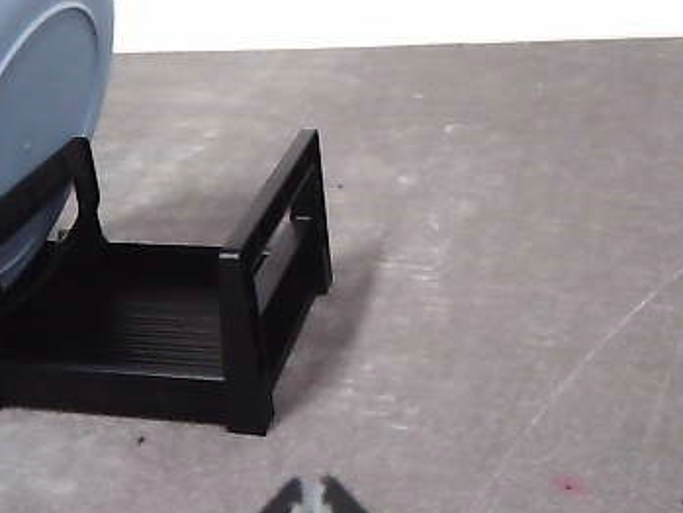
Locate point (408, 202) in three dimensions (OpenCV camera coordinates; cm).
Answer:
(3.8, -3.0, 50.6)

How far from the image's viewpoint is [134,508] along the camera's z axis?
304 mm

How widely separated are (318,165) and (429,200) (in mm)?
120

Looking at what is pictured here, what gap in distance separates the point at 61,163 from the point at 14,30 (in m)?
0.099

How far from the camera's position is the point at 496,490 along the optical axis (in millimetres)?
299

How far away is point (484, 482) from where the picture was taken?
0.994ft

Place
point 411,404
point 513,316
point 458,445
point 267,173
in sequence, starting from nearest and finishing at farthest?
point 458,445 < point 411,404 < point 513,316 < point 267,173

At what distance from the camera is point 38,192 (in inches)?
14.90

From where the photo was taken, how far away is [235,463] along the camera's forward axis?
0.321 meters

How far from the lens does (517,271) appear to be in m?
0.427

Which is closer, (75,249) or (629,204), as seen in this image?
(75,249)

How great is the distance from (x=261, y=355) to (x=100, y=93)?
0.564 ft

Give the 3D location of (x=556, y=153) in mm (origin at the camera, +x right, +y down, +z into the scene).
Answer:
(130, -62, 548)

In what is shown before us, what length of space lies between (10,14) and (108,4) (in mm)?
86

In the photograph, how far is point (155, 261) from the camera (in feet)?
1.433

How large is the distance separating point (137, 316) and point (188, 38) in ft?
1.565

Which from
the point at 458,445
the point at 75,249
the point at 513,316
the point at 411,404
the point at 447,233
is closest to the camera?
the point at 458,445

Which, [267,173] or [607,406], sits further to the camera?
[267,173]

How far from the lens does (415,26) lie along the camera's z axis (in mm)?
781

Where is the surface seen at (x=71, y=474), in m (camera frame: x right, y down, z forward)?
(-0.101, 0.081, 0.321)

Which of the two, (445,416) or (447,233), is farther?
(447,233)

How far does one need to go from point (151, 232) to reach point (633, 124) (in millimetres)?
311

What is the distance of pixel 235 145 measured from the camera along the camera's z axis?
1.979 ft
